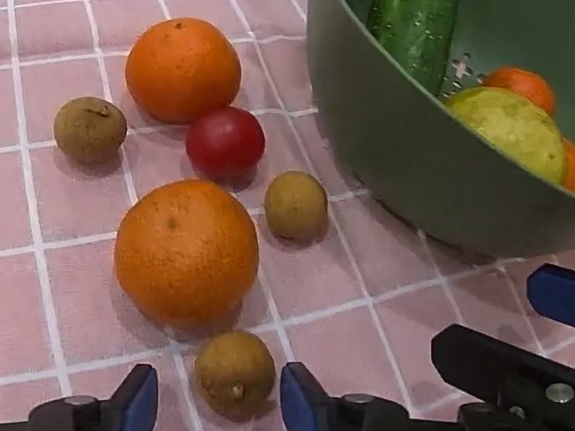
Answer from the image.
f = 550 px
I'm wondering how far the small orange near (181, 66) is from the green colander near (522, 12).
=> 21.0 cm
open gripper how much for the small orange near (181, 66)?
=> 4.5 cm
Which of these two is further from the camera: the yellowish fruit near (498, 116), the green colander?
=> the green colander
